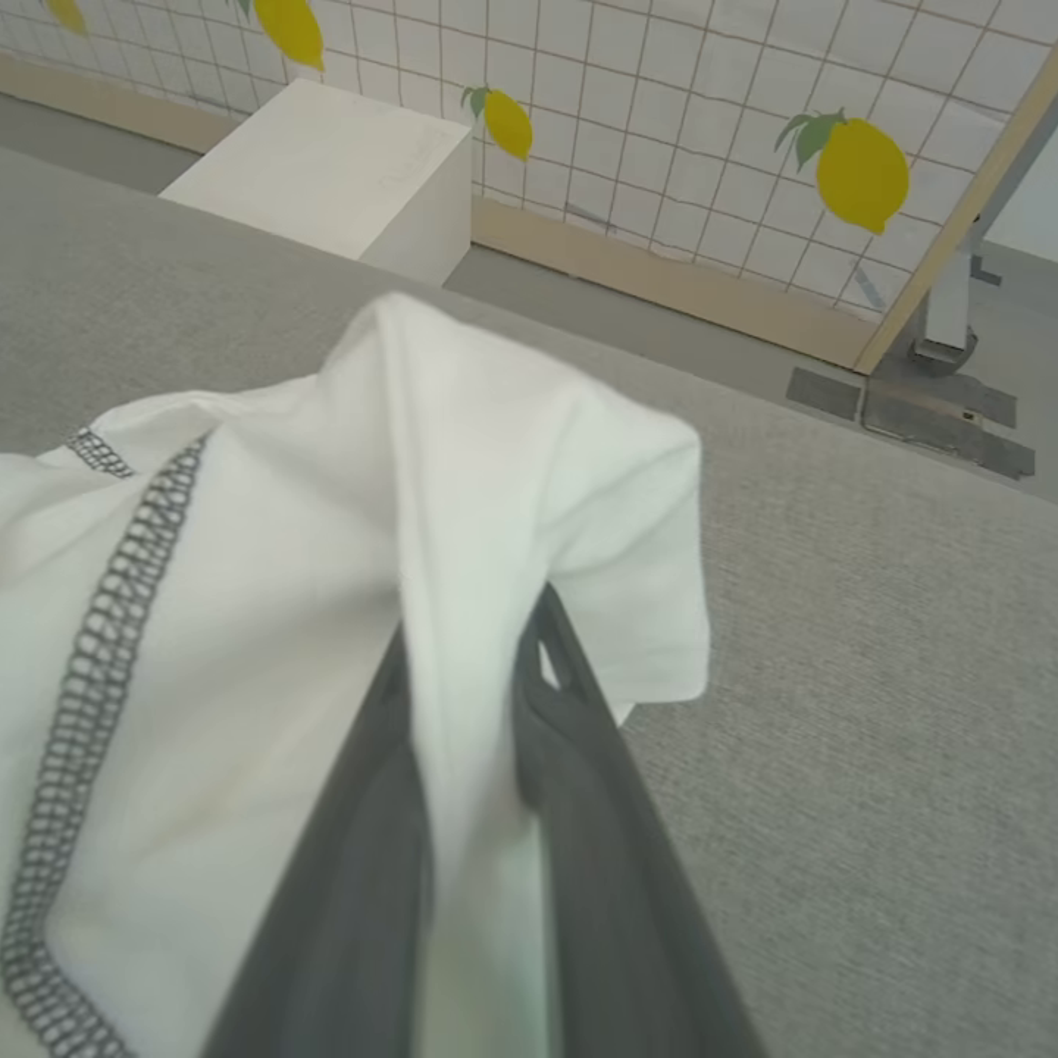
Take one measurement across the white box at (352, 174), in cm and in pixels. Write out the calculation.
Real size ≈ 24.6 cm
Edge pixels: (229, 135), (469, 212)
Size in pixels = sqrt((469 - 229)^2 + (212 - 135)^2) = 252 px
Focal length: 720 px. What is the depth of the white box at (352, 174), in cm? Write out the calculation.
Depth = focal length * real size / size in pixels = 720 * 24.6 / 252 = 70.3 cm
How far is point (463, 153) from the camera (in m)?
0.710
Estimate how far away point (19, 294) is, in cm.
28.4
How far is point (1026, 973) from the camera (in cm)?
17.2
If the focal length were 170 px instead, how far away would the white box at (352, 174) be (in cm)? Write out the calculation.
Depth = focal length * real size / size in pixels = 170 * 24.6 / 252 = 16.6 cm
